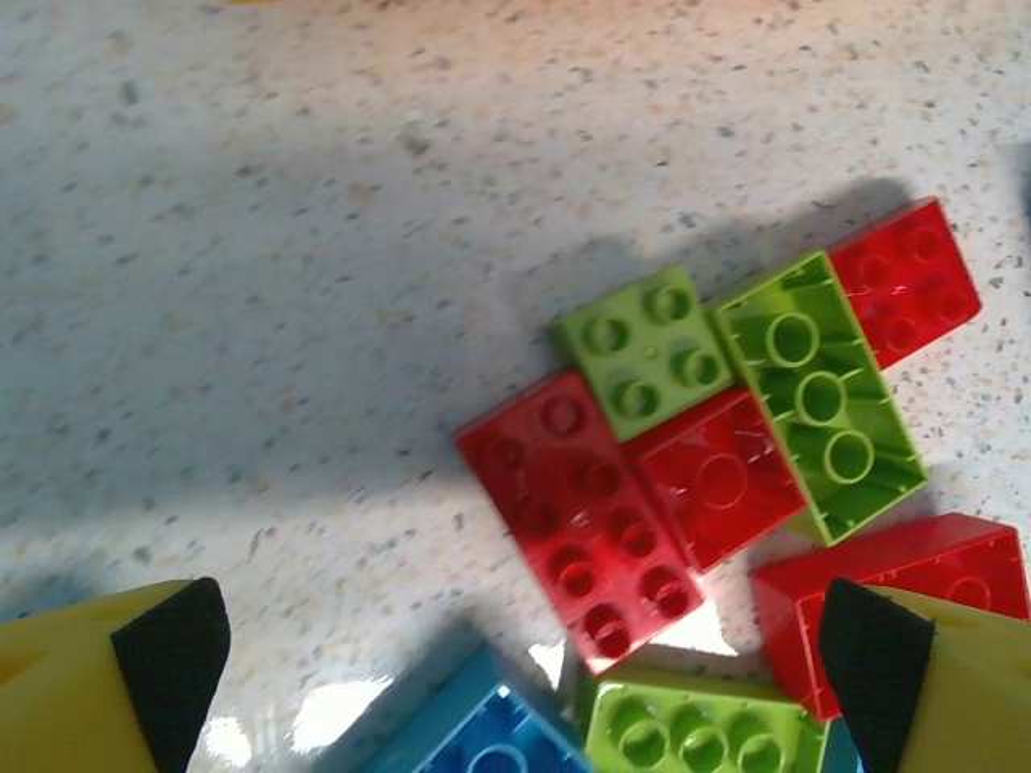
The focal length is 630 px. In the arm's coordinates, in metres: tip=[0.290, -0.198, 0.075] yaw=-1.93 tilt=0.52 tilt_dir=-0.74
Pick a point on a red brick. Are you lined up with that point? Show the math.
Red brick: pixel (579, 514)
Spot straight below the gripper: (472, 524)
Offset right in the picture ≈ 0.021 m
Offset up in the picture ≈ 0.006 m
Picture right, in the arm's axes = (cos(yaw), sin(yaw)) = (cos(-1.93), sin(-1.93)) = (-0.352, -0.936)
Picture up, in the arm's axes = (-sin(yaw), cos(yaw)) = (0.936, -0.352)
Move = offset right · picture right + offset up · picture up = 0.021 · (-0.352, -0.936) + 0.006 · (0.936, -0.352) = (-0.002, -0.022) m
New position = tip + move = (0.290, -0.198) + (-0.002, -0.022) = (0.288, -0.220) m
Length of the move = √((-0.002)² + (-0.022)²) = 0.022 m
Lined up (within 0.02 m)? 0.022 ≥ 0.02, so no
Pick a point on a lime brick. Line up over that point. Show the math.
Lime brick: pixel (677, 744)
Spot straight below the gripper: (472, 524)
Offset right in the picture ≈ 0.050 m
Offset up in the picture ≈ -0.055 m
Picture right, in the arm's axes = (cos(yaw), sin(yaw)) = (cos(-1.93), sin(-1.93)) = (-0.352, -0.936)
Picture up, in the arm's axes = (-sin(yaw), cos(yaw)) = (0.936, -0.352)
Move = offset right · picture right + offset up · picture up = 0.050 · (-0.352, -0.936) + (-0.055) · (0.936, -0.352) = (-0.069, -0.027) m
New position = tip + move = (0.290, -0.198) + (-0.069, -0.027) = (0.221, -0.225) m
Length of the move = √((-0.069)² + (-0.027)²) = 0.074 m
Lined up before the move (within 0.02 m)? 0.074 ≥ 0.02, so no
